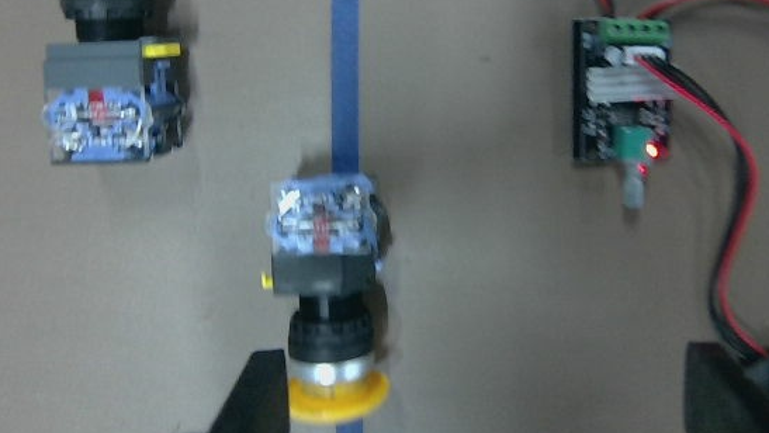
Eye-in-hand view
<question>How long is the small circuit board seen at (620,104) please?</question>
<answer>0.048 m.</answer>
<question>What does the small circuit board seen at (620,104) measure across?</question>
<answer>0.033 m.</answer>
